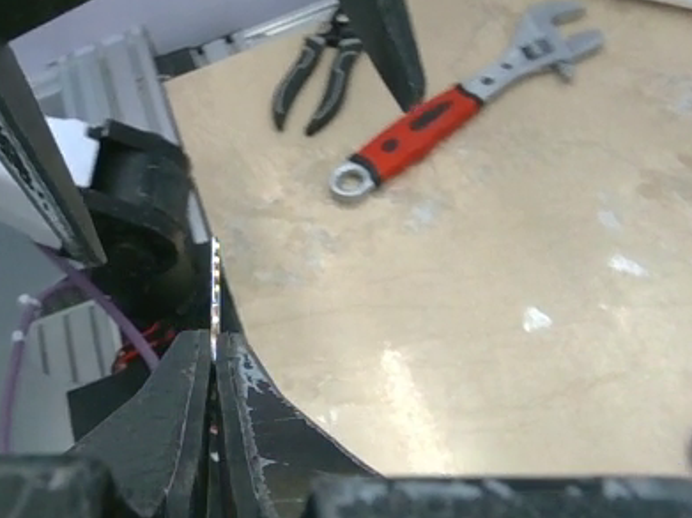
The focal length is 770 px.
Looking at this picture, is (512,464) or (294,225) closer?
(512,464)

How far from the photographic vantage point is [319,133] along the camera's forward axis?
620 mm

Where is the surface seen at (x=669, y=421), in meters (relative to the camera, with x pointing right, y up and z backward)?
(0.181, -0.092, -0.473)

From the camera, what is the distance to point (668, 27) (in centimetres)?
62.9

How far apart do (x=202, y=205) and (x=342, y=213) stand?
112 mm

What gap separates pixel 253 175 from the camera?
60.7 cm

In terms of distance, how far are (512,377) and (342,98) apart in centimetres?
26.4

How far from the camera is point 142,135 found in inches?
17.90

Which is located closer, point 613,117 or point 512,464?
point 512,464

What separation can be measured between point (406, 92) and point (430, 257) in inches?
14.04

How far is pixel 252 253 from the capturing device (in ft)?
1.867

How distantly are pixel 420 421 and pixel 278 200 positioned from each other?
201 millimetres

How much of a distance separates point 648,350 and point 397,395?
15.1cm

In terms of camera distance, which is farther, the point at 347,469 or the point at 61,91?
the point at 61,91

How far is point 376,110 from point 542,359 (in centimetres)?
24.0

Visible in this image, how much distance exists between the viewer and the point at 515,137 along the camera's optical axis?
59.3 centimetres

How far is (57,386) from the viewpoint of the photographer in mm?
521

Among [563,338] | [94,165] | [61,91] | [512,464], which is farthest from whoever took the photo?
[61,91]

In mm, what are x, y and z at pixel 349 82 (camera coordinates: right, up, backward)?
(1, 148, -645)

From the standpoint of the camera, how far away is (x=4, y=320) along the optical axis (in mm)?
551

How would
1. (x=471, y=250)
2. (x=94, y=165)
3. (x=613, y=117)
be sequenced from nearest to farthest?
(x=94, y=165) < (x=471, y=250) < (x=613, y=117)

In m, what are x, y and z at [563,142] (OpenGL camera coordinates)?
(0.155, 0.085, -0.584)

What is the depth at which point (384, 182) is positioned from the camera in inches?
23.03
